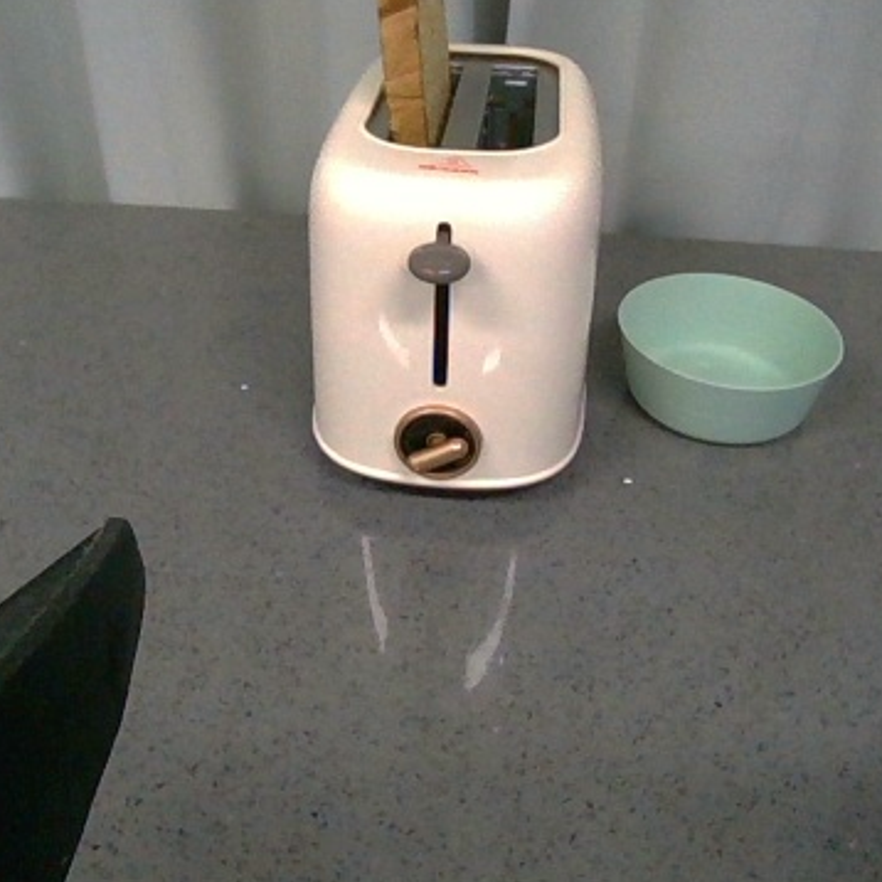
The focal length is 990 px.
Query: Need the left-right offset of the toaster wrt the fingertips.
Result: Left 0.003 m
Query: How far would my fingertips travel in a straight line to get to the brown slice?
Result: 0.369 m
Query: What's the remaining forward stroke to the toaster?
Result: 0.273 m
